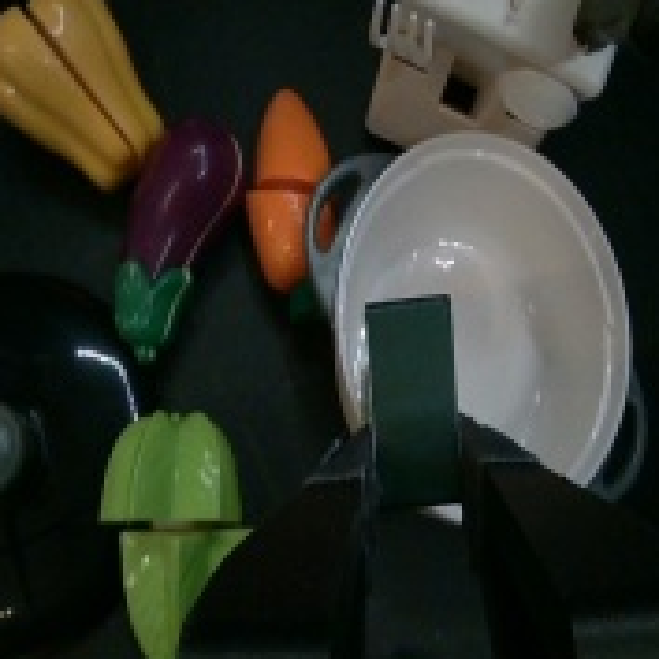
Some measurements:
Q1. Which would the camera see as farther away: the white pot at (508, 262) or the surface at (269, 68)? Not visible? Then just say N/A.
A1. surface at (269, 68)

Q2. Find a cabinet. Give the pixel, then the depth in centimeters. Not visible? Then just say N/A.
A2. N/A

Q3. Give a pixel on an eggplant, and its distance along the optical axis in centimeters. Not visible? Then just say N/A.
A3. (180, 225), 24 cm

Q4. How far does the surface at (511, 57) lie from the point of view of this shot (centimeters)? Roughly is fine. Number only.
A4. 19

